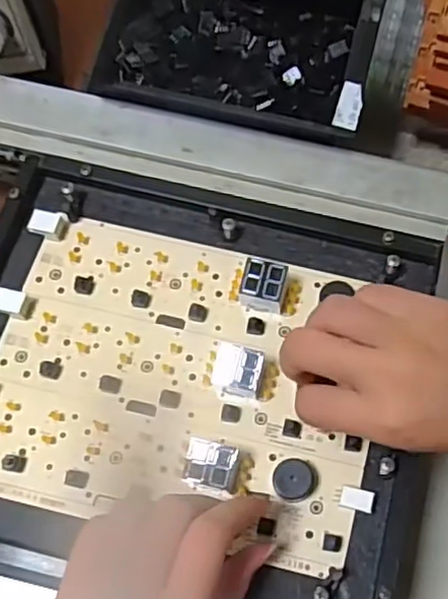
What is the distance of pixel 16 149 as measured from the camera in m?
0.433

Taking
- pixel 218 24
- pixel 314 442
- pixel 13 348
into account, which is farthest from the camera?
pixel 218 24

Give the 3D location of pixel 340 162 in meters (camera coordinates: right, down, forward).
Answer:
(0.072, -0.084, 0.397)

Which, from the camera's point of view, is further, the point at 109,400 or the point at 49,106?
the point at 49,106

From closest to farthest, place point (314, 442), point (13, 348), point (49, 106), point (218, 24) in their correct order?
point (314, 442) < point (13, 348) < point (49, 106) < point (218, 24)

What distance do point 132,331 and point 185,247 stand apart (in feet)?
0.201

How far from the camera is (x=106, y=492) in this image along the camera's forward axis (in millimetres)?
343

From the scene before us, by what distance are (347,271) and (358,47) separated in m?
0.144

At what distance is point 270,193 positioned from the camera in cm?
40.0

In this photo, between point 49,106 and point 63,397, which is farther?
point 49,106

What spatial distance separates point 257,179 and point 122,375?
5.69 inches

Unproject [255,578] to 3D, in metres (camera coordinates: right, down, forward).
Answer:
(0.016, 0.142, 0.317)

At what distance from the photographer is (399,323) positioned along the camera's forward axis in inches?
10.72

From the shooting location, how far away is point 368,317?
0.278 meters

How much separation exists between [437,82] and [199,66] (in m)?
0.165

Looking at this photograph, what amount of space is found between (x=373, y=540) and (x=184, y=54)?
347 millimetres

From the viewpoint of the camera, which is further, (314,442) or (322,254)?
(322,254)

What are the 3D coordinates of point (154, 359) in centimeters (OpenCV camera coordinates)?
(-3.9, 3.5, 37.1)

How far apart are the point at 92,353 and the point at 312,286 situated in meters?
0.132

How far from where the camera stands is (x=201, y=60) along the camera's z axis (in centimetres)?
46.8

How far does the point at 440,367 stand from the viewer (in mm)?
262

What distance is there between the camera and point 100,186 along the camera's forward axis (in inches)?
16.21

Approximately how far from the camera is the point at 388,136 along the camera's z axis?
0.522 meters
